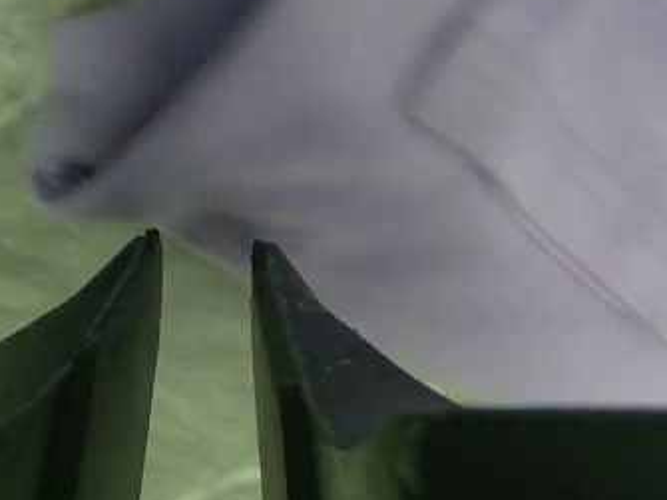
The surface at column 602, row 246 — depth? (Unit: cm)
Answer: Approximately 19.3 cm.
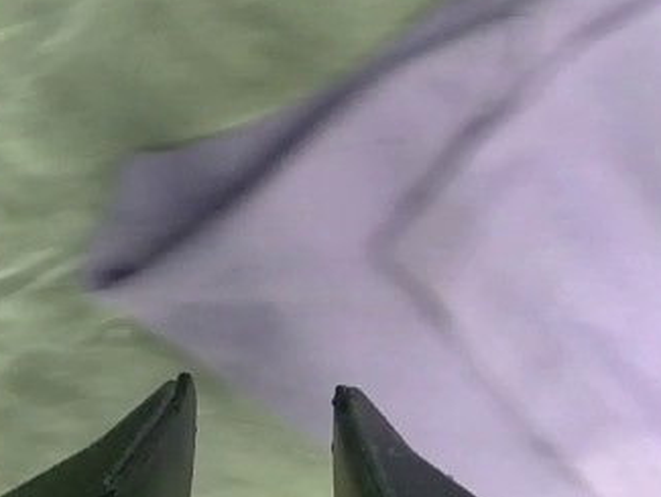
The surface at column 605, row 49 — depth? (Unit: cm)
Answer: Approximately 21.4 cm.
